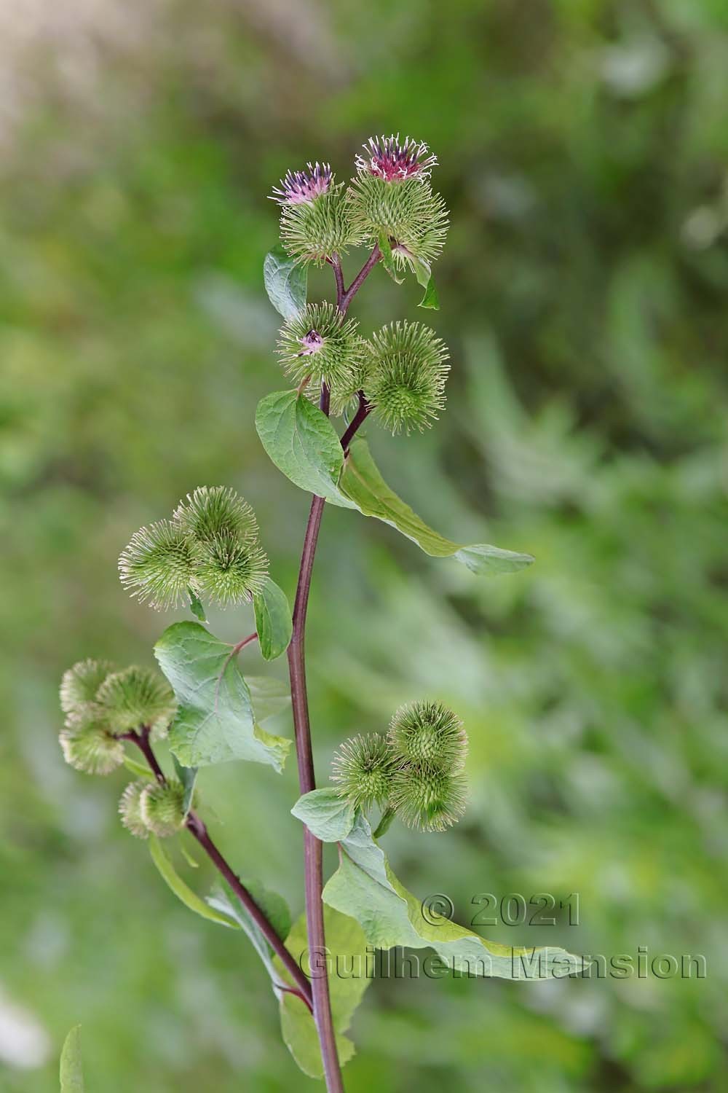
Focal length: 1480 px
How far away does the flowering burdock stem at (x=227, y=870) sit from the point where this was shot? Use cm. 46.8 cm.
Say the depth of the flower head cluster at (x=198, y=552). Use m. 0.455 m.
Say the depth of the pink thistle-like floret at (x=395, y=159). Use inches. 17.7 in.
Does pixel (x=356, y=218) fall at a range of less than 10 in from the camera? No.
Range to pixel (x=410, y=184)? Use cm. 44.2 cm.
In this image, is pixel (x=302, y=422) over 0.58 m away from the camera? No.
